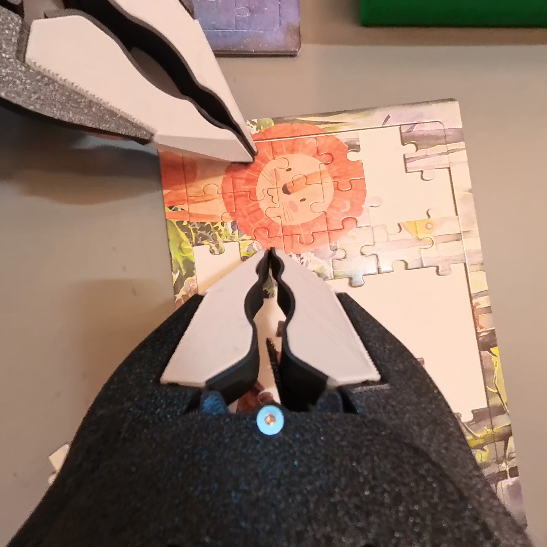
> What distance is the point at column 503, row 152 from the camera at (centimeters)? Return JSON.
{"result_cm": 16.6}
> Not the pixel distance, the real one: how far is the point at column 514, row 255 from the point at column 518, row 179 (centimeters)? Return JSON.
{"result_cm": 5.5}
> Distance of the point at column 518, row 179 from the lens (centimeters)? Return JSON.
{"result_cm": 16.6}
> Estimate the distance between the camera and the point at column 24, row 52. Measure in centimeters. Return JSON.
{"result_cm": 7.3}
